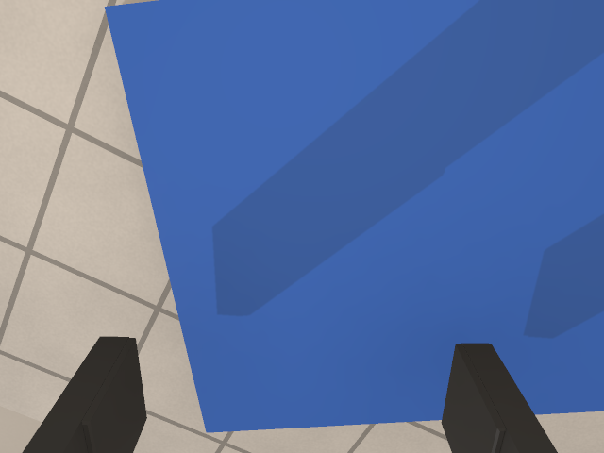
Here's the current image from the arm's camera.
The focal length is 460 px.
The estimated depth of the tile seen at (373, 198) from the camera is 10.3 centimetres.
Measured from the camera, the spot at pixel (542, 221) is 10.3 centimetres away.
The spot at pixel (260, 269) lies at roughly 11.0 centimetres from the camera.
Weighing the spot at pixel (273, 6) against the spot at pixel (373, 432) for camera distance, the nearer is the spot at pixel (273, 6).
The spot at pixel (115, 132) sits 10.5 centimetres from the camera.
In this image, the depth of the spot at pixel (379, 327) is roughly 11.6 centimetres.
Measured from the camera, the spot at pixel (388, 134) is 9.7 centimetres away.
